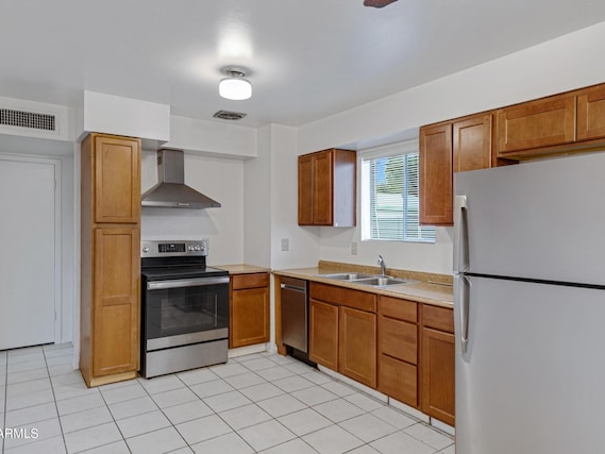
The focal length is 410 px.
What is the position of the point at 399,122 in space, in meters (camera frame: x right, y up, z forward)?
(0.79, 0.85, 3.37)

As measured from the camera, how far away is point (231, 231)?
15.6 feet

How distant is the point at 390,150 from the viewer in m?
3.95

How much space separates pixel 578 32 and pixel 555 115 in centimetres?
45

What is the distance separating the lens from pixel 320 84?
10.5ft

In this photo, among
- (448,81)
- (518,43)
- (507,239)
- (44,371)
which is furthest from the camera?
(44,371)

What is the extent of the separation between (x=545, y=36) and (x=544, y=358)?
5.78 ft

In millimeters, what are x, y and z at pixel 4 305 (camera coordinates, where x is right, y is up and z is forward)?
(-3099, -819, 4317)

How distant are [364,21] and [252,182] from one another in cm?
273

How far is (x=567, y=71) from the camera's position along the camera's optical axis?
7.59ft

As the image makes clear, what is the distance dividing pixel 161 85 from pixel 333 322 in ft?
7.82

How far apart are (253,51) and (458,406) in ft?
7.86

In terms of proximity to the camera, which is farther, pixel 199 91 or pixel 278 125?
pixel 278 125

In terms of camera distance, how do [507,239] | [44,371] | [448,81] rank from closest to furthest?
[507,239], [448,81], [44,371]

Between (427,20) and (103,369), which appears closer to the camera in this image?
(427,20)

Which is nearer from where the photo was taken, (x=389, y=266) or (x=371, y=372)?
(x=371, y=372)

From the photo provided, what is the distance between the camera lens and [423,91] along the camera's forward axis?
3.16 metres

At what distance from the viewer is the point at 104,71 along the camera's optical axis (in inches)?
116

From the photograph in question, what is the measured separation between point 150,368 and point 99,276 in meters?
0.90

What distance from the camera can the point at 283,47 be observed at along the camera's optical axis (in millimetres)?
2516

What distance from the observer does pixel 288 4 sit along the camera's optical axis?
2.03m

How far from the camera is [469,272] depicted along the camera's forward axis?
2202 mm

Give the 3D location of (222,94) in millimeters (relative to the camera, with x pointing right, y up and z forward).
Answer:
(-554, 924, 2880)
